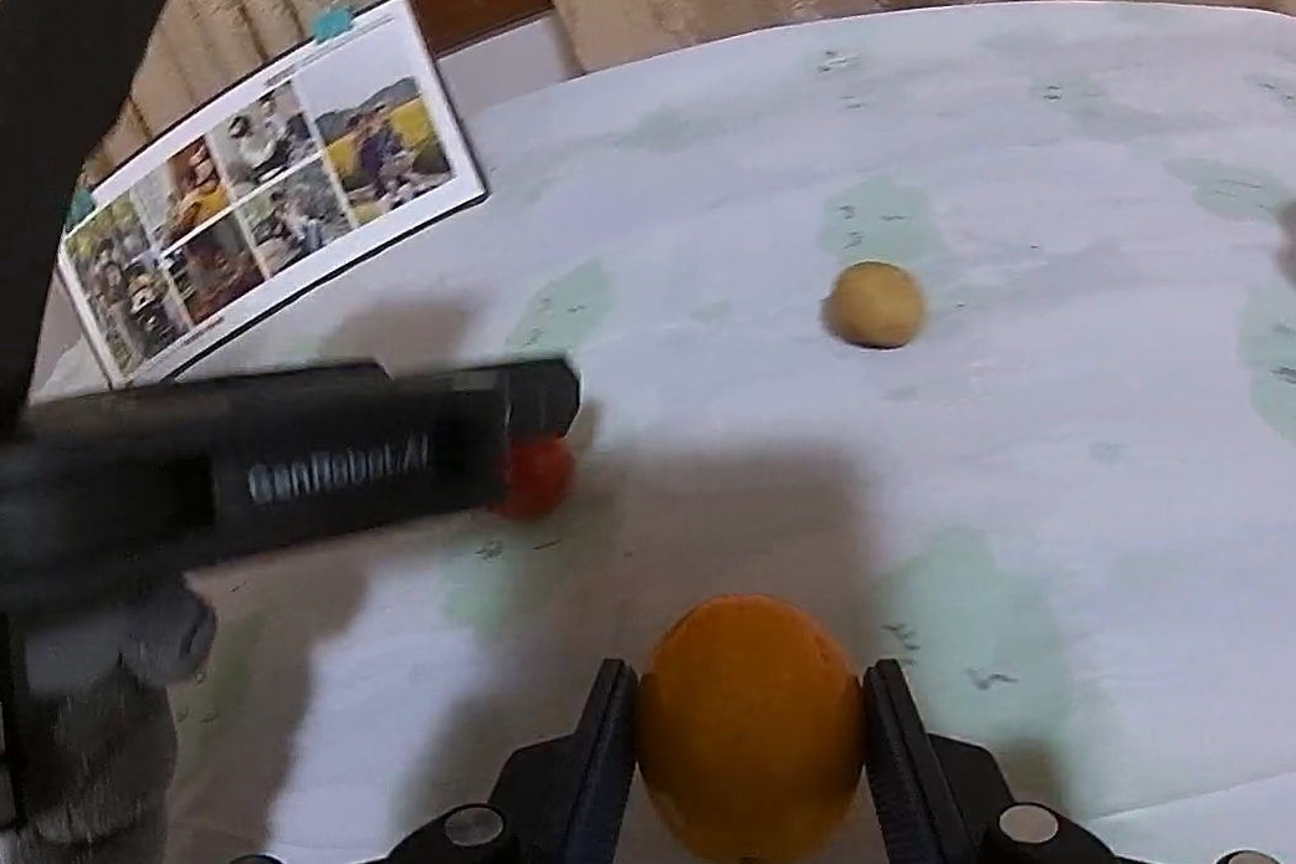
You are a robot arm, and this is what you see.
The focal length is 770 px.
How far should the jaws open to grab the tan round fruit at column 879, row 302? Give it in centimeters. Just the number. 3
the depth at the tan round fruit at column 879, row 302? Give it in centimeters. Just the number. 20
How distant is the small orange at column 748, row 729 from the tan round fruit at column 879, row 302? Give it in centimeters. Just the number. 14
